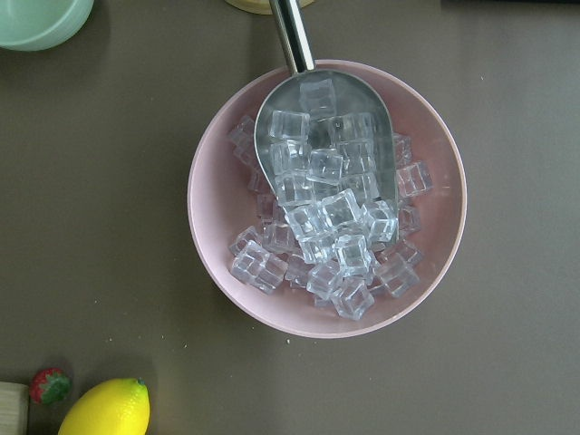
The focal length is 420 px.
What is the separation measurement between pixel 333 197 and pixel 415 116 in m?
0.087

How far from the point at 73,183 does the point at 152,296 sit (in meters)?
0.134

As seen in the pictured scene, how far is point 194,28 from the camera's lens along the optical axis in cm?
40.2

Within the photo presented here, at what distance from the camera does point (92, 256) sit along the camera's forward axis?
1.328 ft

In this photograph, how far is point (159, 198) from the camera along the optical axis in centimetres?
40.2

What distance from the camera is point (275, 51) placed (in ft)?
1.308

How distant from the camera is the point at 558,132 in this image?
15.20 inches

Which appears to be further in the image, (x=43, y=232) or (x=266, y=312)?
(x=43, y=232)

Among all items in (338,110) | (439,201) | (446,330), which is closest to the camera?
(338,110)

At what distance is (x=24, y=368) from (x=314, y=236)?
1.057ft

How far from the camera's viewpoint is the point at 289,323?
312mm

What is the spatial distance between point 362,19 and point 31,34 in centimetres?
31.4

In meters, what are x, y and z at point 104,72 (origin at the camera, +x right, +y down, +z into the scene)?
(-0.180, -0.139, 0.405)

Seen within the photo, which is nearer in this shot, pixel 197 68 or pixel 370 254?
pixel 370 254

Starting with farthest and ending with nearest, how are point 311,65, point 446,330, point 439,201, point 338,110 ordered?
1. point 446,330
2. point 439,201
3. point 338,110
4. point 311,65

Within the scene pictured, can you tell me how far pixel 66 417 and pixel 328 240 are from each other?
0.276m

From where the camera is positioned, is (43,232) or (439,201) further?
(43,232)

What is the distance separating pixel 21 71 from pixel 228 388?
0.368m

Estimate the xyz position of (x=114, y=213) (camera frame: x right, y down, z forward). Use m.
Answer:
(-0.170, -0.003, 0.404)

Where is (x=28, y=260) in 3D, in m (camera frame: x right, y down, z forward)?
(-0.256, 0.043, 0.407)

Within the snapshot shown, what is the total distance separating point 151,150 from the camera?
0.403 meters

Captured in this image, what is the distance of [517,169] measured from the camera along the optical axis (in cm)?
38.8

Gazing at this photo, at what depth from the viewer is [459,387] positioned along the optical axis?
389 millimetres
